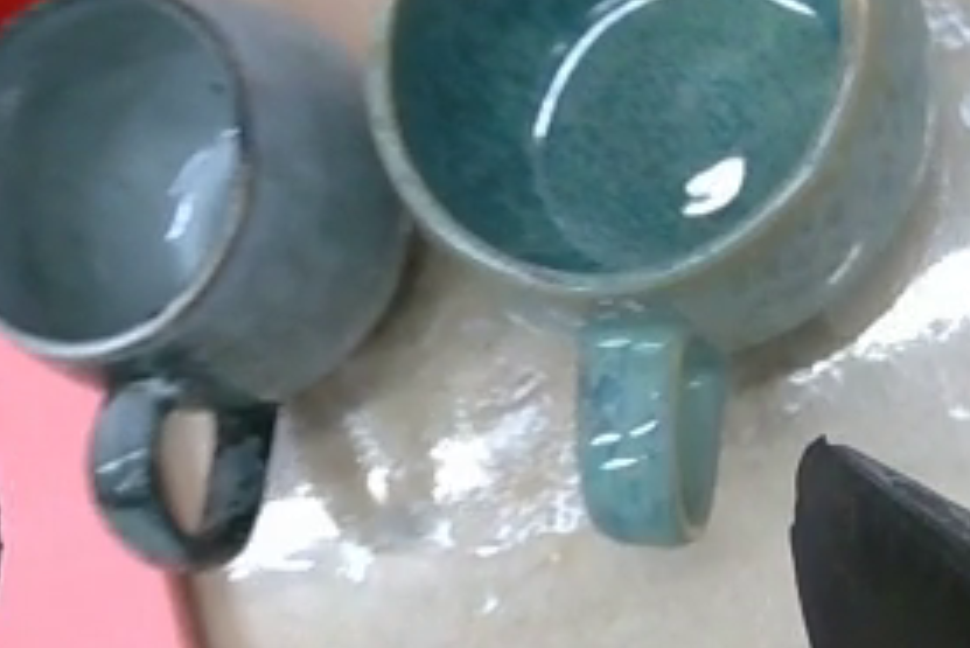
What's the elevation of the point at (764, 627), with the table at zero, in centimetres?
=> 0.0
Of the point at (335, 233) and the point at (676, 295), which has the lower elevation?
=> point at (335, 233)
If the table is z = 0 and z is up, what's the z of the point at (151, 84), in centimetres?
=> 4.9
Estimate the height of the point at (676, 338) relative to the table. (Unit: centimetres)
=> 6.9
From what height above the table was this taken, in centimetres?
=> 31.6
